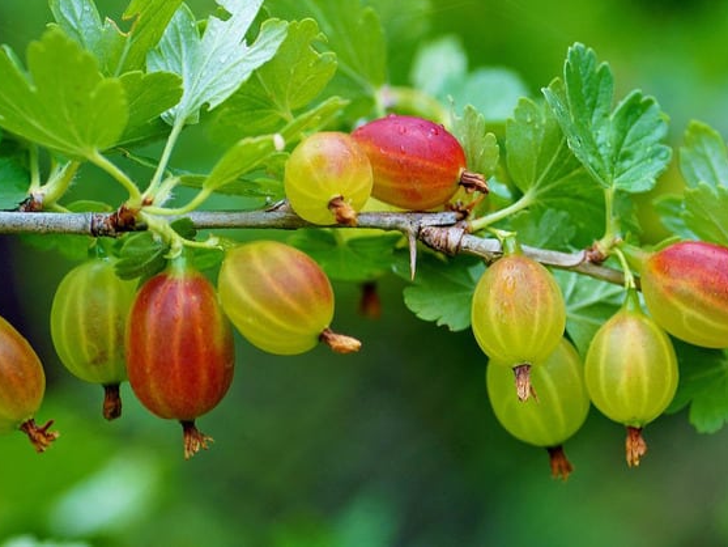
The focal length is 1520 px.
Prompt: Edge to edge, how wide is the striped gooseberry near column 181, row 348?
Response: Approx. 0.016m.

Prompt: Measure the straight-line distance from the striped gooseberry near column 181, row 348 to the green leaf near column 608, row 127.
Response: Approx. 0.075m.

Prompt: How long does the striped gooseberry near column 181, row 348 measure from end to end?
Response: Approx. 0.028m.

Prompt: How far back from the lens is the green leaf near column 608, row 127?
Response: Approx. 0.242m.

